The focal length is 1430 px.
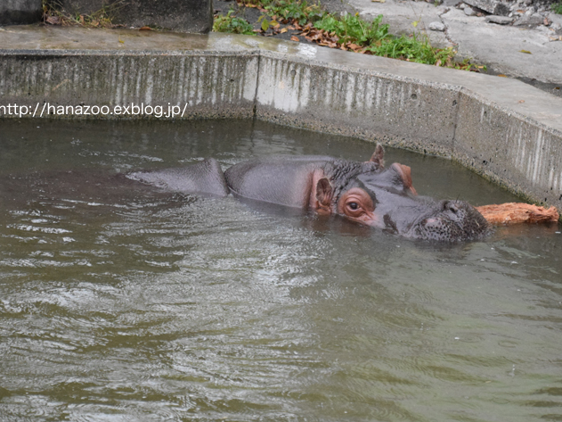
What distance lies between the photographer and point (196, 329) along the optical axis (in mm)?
7514

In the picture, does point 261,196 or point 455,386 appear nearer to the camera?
point 455,386

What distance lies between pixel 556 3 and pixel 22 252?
17.5 metres

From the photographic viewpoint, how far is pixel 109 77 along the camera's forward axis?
1573 centimetres

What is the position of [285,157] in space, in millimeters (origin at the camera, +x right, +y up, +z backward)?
(37, 445, -11891)

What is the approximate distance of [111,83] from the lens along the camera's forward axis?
15.8 metres

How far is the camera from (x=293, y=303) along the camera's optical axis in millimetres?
8289

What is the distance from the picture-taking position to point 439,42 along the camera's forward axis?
2090 centimetres

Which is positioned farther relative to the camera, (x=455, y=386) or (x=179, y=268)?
(x=179, y=268)

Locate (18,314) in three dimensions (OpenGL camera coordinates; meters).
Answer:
(-1.39, -0.55, -7.55)

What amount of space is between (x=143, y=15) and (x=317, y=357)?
12.1 meters

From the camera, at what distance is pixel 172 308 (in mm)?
7968

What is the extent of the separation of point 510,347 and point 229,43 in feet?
34.5

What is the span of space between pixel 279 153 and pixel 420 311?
6.63m

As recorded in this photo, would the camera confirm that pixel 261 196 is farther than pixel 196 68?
No

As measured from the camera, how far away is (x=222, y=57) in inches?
648

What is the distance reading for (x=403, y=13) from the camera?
79.5ft

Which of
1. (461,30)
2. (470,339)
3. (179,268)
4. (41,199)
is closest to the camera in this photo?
(470,339)

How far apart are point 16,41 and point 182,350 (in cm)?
931

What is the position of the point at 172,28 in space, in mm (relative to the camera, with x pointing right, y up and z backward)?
(-1426, 2384, -18725)

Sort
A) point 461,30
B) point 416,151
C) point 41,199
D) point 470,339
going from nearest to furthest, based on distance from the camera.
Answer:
point 470,339 → point 41,199 → point 416,151 → point 461,30

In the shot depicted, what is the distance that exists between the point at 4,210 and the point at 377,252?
9.30ft

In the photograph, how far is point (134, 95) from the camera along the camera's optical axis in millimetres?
16039
